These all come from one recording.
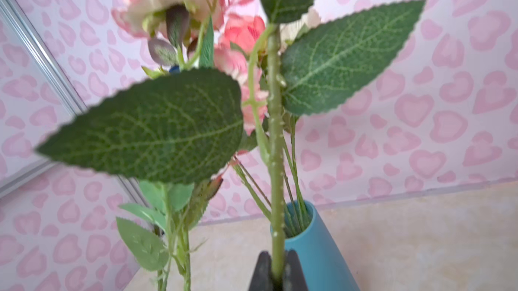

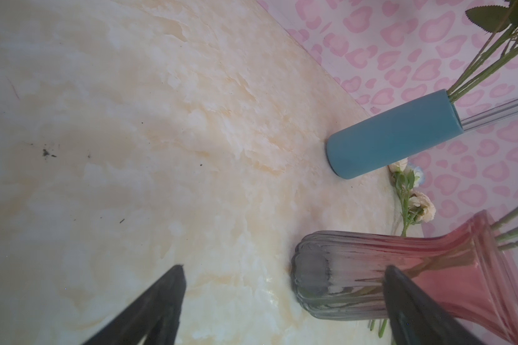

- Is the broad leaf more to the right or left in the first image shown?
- left
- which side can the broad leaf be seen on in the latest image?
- right
